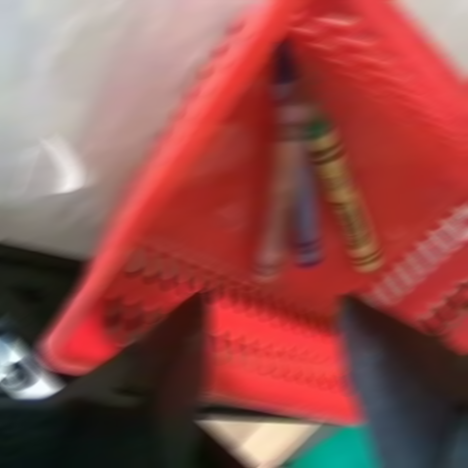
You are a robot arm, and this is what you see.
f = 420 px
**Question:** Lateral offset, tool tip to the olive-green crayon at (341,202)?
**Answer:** right by 33 mm

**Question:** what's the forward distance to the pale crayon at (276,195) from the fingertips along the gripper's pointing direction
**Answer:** 66 mm

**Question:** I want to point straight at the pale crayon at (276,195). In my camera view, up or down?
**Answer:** up

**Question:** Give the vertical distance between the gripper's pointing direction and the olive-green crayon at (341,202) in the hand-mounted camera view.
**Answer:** up by 9 mm

